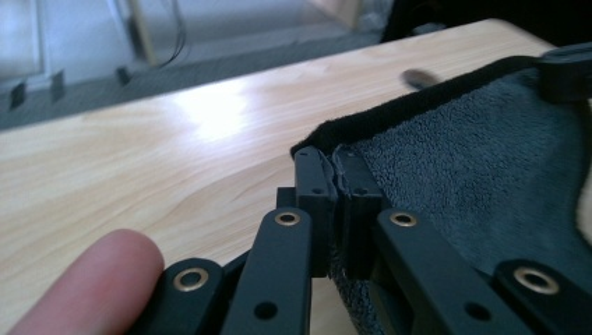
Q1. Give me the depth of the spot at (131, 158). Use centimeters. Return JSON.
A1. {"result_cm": 24.9}

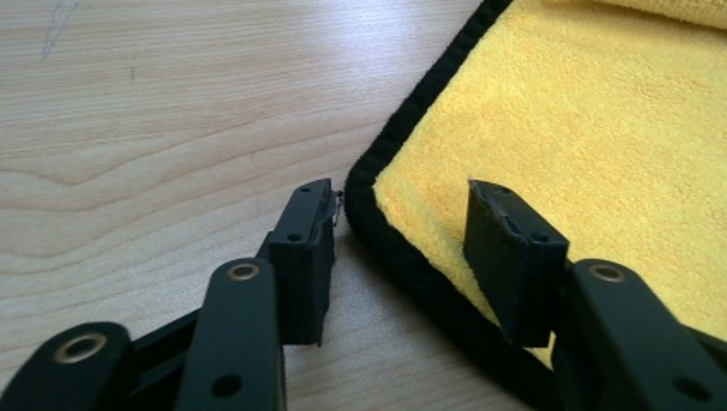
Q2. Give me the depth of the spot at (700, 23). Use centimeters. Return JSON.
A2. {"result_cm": 16.5}

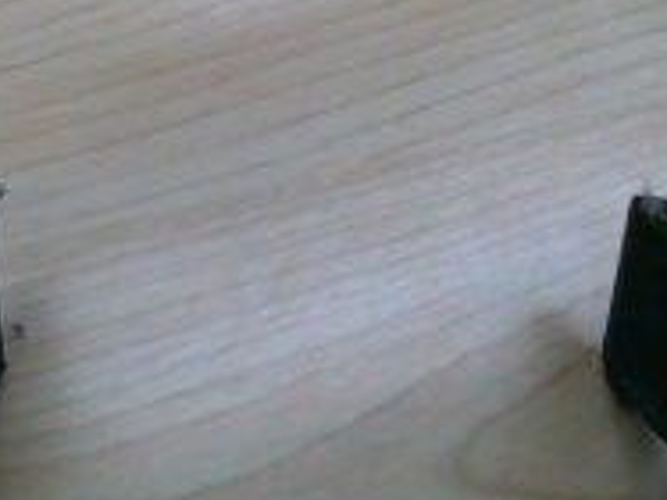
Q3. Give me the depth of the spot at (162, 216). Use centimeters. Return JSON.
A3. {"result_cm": 11.2}

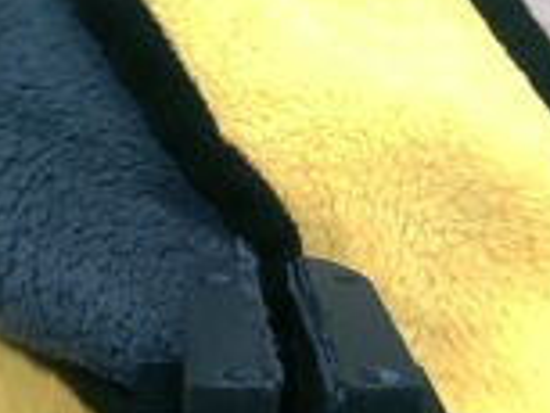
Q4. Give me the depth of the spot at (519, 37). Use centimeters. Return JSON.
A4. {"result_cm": 16.2}

